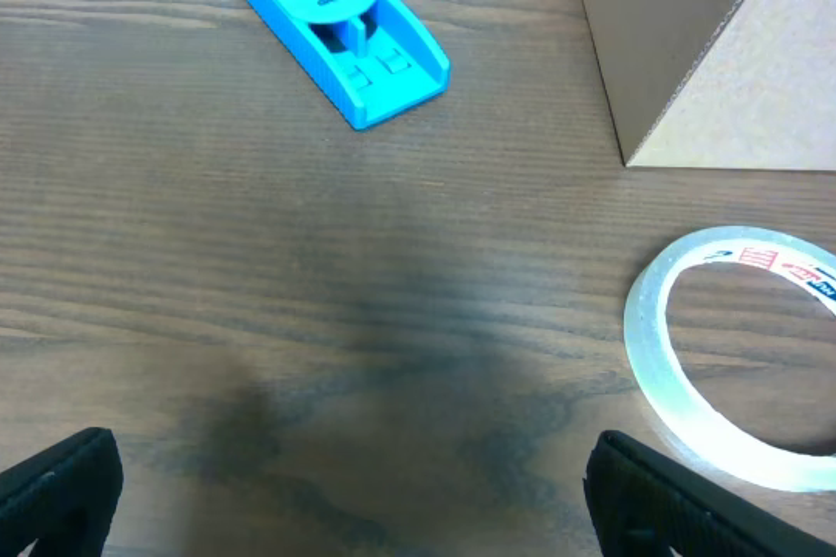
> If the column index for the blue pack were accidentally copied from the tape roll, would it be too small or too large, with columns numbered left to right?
too large
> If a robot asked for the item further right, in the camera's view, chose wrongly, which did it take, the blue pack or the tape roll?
the blue pack
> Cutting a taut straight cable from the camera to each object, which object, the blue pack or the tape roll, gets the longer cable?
the blue pack
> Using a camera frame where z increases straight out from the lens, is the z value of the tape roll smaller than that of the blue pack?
yes
